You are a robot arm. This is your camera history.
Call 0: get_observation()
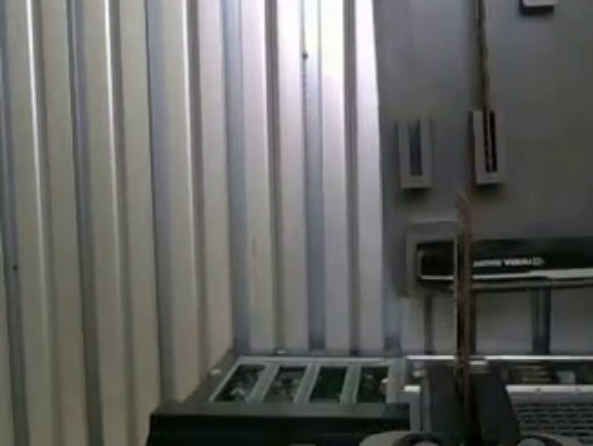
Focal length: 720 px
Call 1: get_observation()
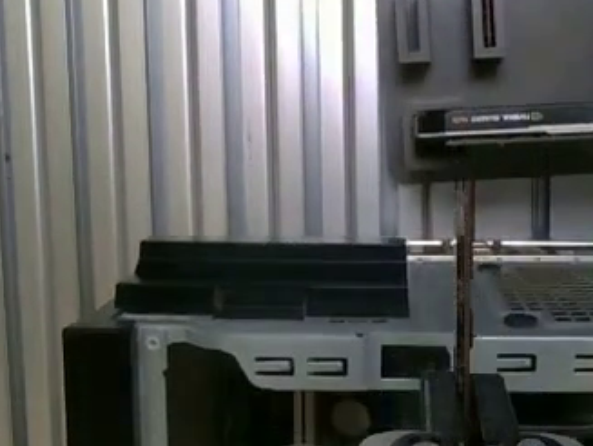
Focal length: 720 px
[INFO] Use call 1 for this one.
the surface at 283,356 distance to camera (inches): 8.2
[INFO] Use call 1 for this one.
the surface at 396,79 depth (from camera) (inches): 14.0
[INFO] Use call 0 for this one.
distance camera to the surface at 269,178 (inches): 14.8
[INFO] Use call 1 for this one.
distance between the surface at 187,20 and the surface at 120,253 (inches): 4.9
